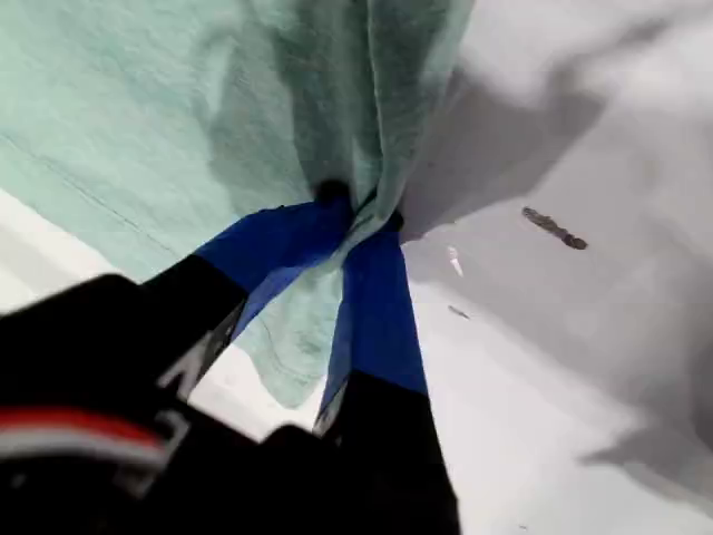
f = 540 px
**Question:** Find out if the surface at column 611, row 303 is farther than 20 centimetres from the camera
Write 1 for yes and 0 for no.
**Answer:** 0

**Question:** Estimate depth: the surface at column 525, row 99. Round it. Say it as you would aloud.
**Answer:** twelve centimetres

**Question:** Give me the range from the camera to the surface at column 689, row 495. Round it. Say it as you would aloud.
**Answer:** seventeen centimetres

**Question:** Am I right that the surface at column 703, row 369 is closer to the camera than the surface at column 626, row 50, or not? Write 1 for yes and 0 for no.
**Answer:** 0

